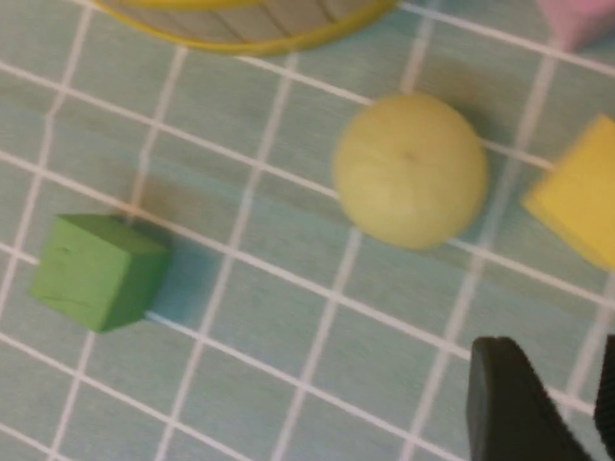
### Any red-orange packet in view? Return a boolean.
False

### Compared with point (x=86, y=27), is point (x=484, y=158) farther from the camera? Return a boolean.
False

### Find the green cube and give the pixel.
(x=97, y=269)

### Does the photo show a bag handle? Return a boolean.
False

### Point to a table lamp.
I can't tell, because I don't see any table lamp.

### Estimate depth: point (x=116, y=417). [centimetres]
Roughly 27.1 cm

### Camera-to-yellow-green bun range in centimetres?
Roughly 20.0 cm

